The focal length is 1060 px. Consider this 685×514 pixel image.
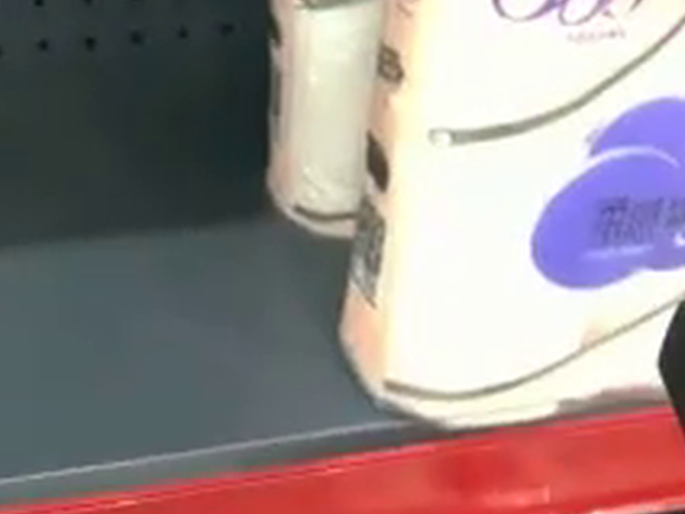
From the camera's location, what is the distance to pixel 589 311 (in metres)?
0.356

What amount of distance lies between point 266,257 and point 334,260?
0.028 meters

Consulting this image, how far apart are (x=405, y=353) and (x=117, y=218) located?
0.544 ft

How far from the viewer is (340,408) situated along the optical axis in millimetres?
368

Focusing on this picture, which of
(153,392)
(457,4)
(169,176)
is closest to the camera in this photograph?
(457,4)

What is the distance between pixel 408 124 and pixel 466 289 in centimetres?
5.8

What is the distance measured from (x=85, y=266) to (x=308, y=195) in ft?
0.312

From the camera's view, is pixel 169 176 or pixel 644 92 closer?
pixel 644 92

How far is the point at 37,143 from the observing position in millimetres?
491

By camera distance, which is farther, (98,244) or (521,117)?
(98,244)

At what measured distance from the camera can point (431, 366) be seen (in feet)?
1.138

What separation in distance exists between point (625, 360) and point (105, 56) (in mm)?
306

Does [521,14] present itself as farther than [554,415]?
No

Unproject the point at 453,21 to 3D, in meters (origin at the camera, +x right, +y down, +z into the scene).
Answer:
(0.027, -0.059, 0.284)

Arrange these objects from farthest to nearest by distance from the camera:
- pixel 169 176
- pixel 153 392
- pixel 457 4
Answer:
pixel 169 176 > pixel 153 392 > pixel 457 4

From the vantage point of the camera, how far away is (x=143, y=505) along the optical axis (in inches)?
13.27

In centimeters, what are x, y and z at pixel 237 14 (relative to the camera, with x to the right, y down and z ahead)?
(-5.5, -12.2, 55.8)

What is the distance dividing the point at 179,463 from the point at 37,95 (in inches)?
9.91

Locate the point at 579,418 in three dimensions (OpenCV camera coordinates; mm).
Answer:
(82, 57, 383)

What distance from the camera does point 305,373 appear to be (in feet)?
1.259

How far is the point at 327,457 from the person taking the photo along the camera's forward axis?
0.358 metres

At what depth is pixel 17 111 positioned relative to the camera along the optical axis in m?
0.509

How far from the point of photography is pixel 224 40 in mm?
561
